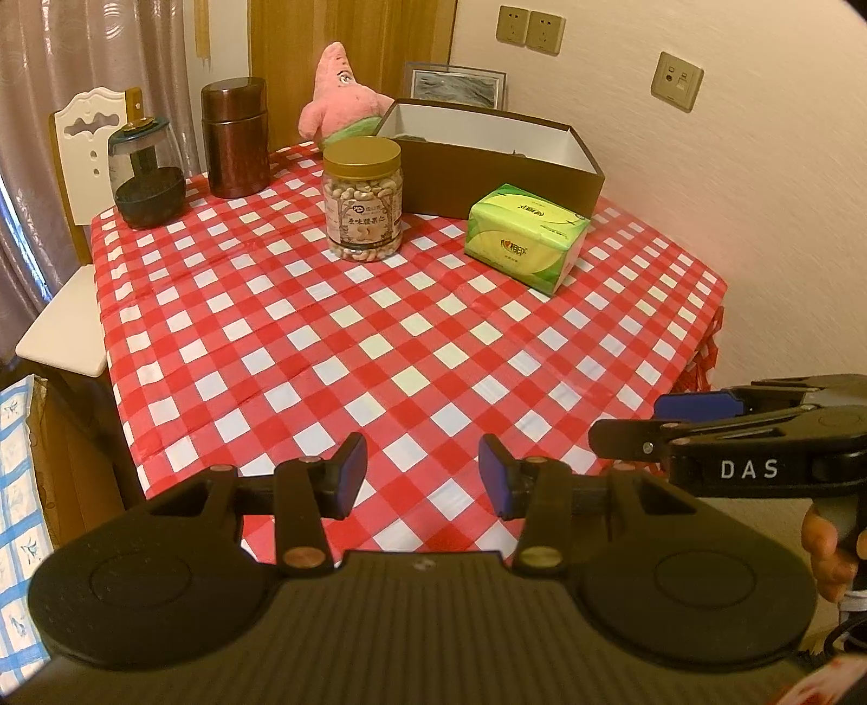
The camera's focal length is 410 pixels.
the nut jar range from camera ... 445 millimetres
the pink toy range from camera ... 633 millimetres
the tissue pack range from camera ... 454 millimetres
the brown tin range from camera ... 531 millimetres
the tablecloth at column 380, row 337 range from camera ... 423 millimetres
the box range from camera ... 530 millimetres
gripper opening for the nut jar ... 95 millimetres
estimated 3D distance, the tablecloth to the box at column 488, row 174 ... 289 millimetres
